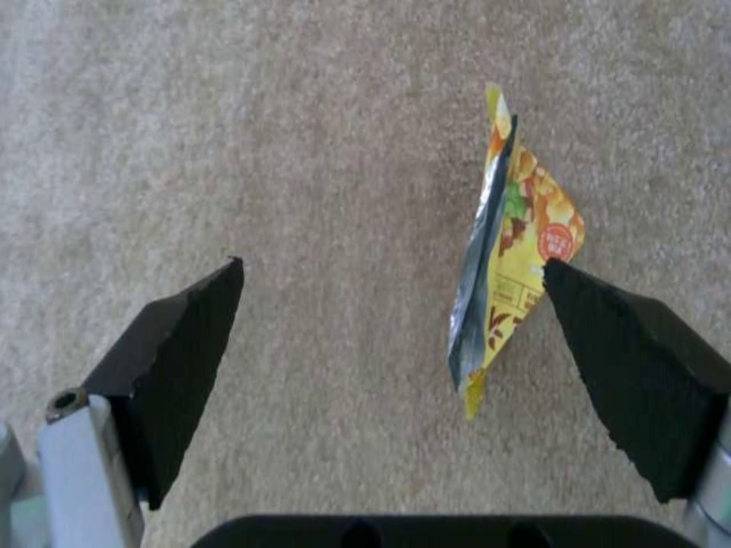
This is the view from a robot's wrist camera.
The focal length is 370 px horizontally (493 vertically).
The distance from the camera to the yellow wrapper at (510, 251) is 0.184 meters.
The camera sees point (257, 76) at a depth of 0.235 meters.
The depth of point (452, 214) is 0.203 meters.
The picture puts point (81, 159) at a depth of 0.253 meters.
The camera sees point (112, 134) at a depth of 0.251 meters.
The direct distance between the yellow wrapper at (510, 251) and point (81, 159) works out to 0.284 meters.
